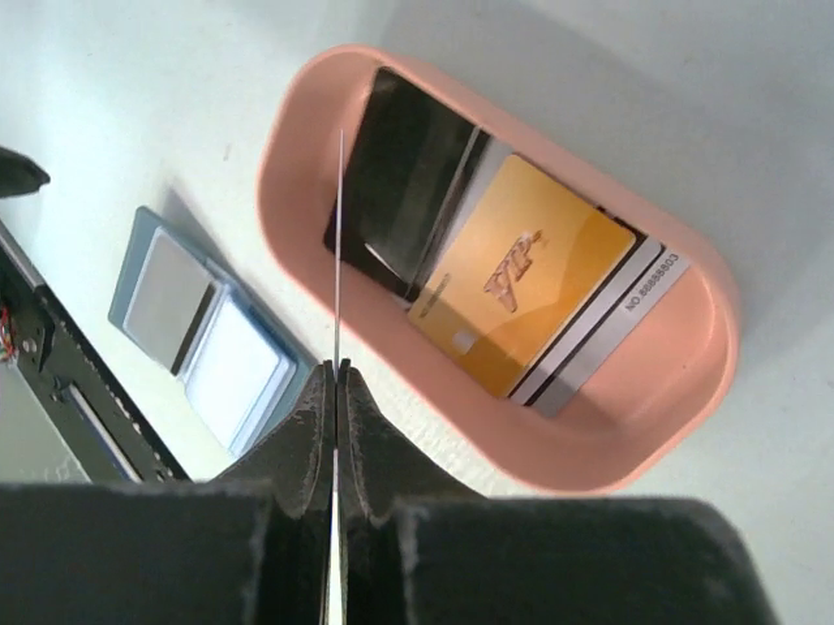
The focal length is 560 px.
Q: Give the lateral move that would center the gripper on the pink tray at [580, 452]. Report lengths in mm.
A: Best guess: 90 mm right.
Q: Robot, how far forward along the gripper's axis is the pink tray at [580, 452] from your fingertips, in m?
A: 0.009 m or so.
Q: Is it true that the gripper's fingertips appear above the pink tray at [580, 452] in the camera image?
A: Yes.
